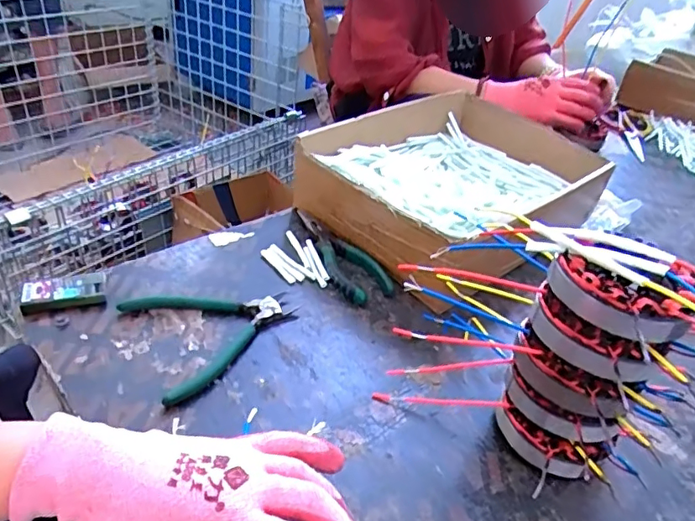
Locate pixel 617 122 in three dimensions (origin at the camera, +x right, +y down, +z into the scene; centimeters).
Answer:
(49.3, -25.1, 98.7)

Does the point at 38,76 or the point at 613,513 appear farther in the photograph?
the point at 38,76

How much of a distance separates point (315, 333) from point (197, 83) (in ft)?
4.42

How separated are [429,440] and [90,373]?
268mm

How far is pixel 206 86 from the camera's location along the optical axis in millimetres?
1556

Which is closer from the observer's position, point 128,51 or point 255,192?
point 255,192

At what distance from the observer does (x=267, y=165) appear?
1.33 metres

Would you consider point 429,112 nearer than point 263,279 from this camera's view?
No

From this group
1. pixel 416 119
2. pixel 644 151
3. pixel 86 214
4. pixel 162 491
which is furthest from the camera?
pixel 86 214

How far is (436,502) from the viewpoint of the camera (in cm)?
37.2

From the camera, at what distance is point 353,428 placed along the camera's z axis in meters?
0.41

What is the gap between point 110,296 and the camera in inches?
18.79

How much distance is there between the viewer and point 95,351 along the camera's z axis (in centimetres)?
43.4

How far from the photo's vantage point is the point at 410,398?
1.429ft

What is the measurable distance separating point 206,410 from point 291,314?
12.2cm

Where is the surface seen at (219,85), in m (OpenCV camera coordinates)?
(-0.356, -0.487, 1.497)

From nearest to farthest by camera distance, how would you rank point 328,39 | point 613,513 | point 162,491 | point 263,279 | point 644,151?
point 162,491
point 613,513
point 263,279
point 644,151
point 328,39

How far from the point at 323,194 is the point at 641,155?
625 mm

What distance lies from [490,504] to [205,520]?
20.5 cm

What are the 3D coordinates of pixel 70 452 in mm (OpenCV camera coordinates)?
(-138, 96, 267)

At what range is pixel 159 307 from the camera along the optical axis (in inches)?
18.78

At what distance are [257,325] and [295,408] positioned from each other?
0.288 ft

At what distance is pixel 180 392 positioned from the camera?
1.330ft
